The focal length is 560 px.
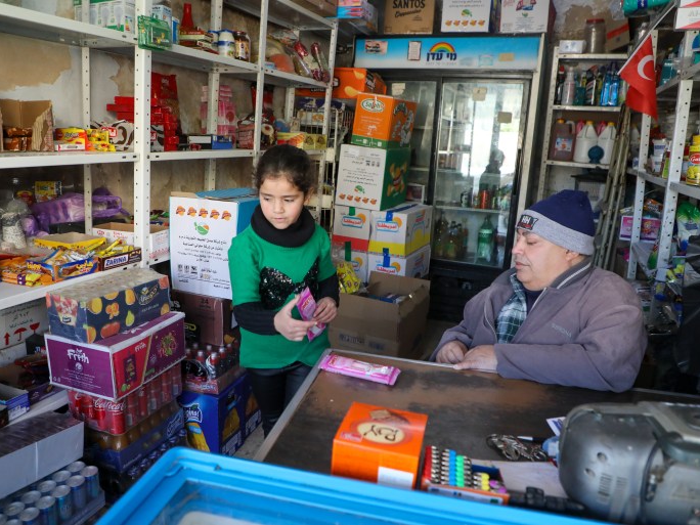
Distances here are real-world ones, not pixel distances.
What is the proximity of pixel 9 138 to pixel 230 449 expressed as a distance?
183 cm

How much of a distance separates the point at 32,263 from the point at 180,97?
5.16ft

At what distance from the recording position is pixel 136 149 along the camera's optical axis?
8.06ft

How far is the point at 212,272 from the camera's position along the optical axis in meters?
2.78

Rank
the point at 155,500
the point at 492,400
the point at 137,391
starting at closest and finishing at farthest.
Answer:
the point at 155,500 < the point at 492,400 < the point at 137,391

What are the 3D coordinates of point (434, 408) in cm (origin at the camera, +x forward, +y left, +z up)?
(143, -22, -38)

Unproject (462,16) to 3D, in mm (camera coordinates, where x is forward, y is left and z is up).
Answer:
(4796, -961, 2106)

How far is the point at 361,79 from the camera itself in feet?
15.3

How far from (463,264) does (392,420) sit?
14.9 ft

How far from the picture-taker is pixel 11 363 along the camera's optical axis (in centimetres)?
242

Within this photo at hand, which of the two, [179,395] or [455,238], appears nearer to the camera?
[179,395]

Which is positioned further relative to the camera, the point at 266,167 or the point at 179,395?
the point at 179,395

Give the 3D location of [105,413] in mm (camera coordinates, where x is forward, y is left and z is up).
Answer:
(2235, 983, -610)

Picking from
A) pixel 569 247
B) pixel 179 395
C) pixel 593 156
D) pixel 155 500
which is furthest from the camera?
pixel 593 156

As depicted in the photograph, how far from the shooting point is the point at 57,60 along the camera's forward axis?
8.12ft

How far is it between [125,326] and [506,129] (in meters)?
4.10

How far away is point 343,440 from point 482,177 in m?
4.86

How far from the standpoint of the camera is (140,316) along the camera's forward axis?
2336 mm

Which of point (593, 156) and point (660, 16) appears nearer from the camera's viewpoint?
point (660, 16)

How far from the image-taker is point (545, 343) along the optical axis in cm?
178

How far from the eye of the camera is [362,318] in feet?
12.1

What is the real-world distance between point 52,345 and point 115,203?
35.9 inches

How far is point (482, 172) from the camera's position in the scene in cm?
542
